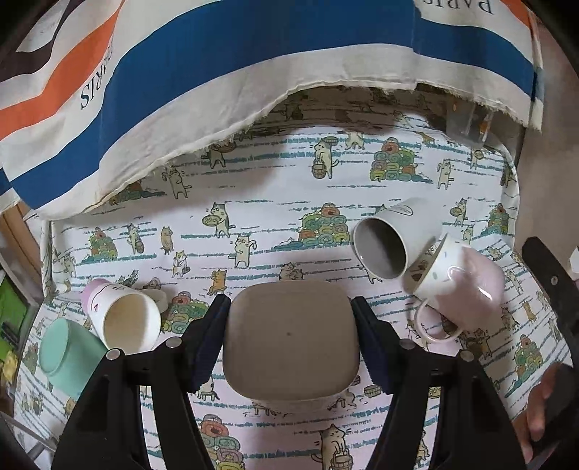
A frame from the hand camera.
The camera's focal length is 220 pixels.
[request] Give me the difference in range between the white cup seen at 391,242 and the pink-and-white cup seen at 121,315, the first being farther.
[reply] My estimate is 7.2 centimetres.
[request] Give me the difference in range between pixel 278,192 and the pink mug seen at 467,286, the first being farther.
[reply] My estimate is 12.7 centimetres.
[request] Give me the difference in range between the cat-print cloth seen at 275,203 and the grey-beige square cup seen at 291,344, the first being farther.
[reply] My estimate is 20.8 centimetres.
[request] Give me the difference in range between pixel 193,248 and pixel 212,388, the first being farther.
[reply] My estimate is 13.9 centimetres.
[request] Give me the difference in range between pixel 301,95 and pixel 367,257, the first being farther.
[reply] My estimate is 4.7 centimetres.
